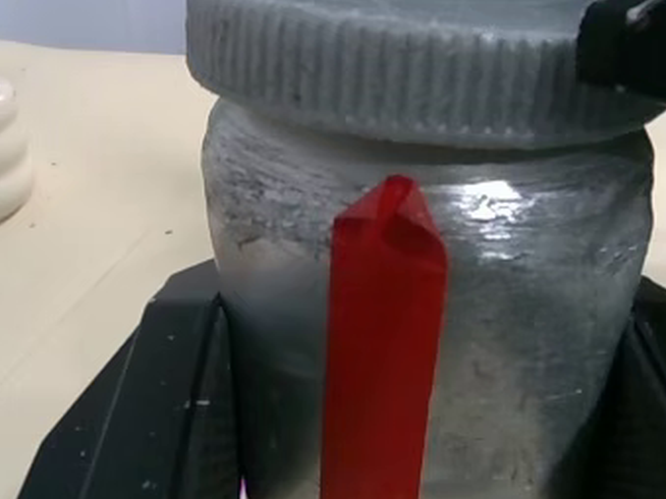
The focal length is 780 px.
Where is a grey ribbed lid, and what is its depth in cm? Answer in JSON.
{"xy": [431, 42], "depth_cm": 5.7}
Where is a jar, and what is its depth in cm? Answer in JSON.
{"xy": [360, 65], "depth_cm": 5.9}
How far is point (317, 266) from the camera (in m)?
0.07
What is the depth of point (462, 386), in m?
0.07
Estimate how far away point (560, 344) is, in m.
0.07
